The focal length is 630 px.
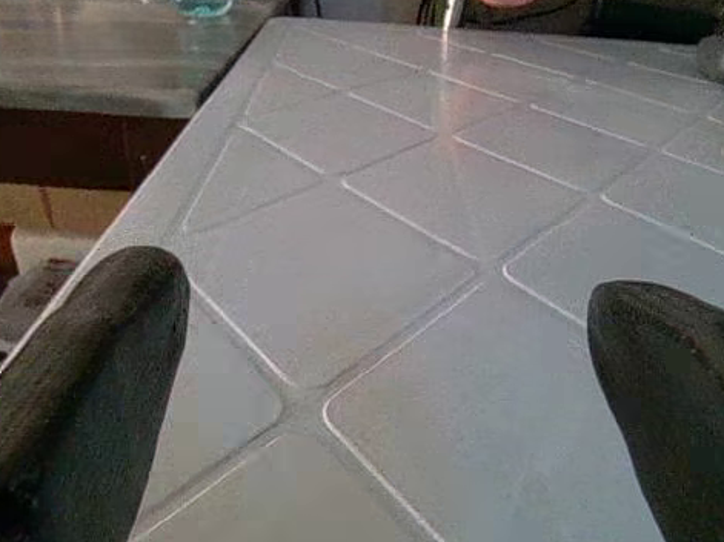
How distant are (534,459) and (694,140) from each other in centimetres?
34.5

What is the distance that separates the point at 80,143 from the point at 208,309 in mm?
319

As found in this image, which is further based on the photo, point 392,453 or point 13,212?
point 13,212

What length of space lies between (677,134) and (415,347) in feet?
1.072

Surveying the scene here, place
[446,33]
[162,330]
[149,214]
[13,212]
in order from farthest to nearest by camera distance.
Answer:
[13,212]
[446,33]
[149,214]
[162,330]

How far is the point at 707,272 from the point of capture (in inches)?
10.95

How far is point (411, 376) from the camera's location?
8.12 inches

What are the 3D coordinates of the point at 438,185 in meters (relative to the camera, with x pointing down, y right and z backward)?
(-0.047, 0.042, -0.337)

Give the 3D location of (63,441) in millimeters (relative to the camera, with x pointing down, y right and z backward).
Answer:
(17, -29, -61)

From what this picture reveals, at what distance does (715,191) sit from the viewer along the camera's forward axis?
1.175ft

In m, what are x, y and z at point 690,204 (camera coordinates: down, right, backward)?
(-0.036, 0.180, -0.339)

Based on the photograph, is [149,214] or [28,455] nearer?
[28,455]

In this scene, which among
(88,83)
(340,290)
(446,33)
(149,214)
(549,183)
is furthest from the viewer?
(446,33)

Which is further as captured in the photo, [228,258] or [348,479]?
[228,258]

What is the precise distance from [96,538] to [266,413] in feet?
0.391

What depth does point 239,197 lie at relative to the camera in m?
0.308

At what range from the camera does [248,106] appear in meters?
0.426

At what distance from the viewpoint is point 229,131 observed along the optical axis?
38.6cm

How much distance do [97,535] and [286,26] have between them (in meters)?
0.665

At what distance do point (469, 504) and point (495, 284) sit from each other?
110mm

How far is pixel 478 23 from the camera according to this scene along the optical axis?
72.8 centimetres

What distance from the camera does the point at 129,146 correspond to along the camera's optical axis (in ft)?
1.562

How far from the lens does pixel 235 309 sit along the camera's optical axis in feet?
0.752
